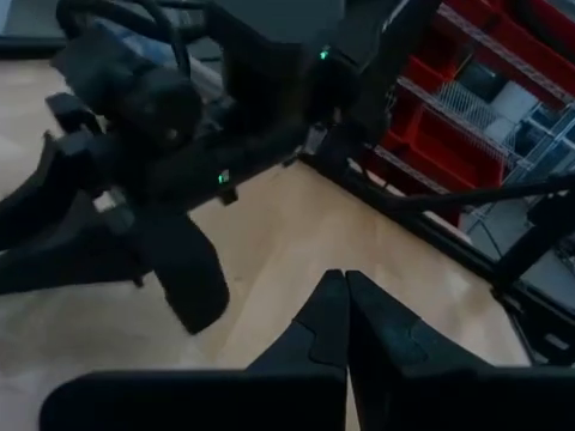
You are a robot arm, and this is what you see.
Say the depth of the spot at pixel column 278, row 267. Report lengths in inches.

15.0 in

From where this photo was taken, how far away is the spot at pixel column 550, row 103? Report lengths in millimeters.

1773 mm

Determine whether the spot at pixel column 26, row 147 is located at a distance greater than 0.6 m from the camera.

no

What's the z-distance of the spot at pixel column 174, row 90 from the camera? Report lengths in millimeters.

182 mm

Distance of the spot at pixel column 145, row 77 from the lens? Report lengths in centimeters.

17.6 cm

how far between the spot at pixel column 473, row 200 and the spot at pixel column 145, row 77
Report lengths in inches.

22.9 in

